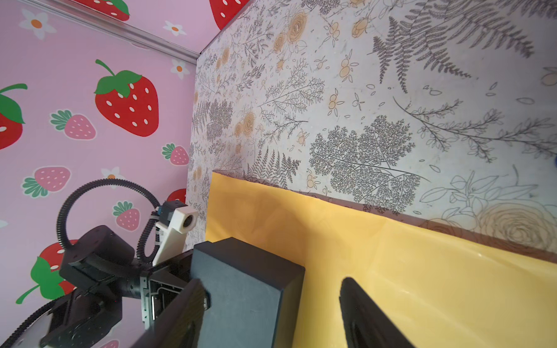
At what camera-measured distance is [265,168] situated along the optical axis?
0.36 metres

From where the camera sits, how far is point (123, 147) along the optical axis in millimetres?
638

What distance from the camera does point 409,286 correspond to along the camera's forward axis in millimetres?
187

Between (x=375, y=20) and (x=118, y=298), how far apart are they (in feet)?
1.48

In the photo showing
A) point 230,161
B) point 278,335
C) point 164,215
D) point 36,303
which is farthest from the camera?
point 36,303

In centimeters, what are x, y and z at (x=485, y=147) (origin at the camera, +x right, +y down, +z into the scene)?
(15.0, -1.8, 15.6)

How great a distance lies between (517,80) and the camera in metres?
0.15

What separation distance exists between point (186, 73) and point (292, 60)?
22.55 inches

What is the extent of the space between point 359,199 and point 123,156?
71.0 cm

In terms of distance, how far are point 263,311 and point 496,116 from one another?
0.25 metres

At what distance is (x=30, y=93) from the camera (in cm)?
50.7

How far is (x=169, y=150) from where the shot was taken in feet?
2.38

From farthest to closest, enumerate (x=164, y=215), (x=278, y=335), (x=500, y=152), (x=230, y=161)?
(x=230, y=161)
(x=164, y=215)
(x=278, y=335)
(x=500, y=152)

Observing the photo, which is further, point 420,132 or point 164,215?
point 164,215

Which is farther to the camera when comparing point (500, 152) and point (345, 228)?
point (345, 228)

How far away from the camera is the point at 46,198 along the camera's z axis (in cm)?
53.7

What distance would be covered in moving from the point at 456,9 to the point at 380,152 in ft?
0.39

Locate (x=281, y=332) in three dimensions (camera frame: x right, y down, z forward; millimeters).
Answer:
(3, 162, 230)

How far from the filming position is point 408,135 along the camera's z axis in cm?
19.5

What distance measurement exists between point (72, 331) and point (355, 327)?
33.6 centimetres

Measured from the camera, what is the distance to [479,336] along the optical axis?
15.3 centimetres

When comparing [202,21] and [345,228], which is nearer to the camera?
[345,228]

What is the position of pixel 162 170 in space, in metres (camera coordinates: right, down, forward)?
(-0.404, -0.012, 0.712)
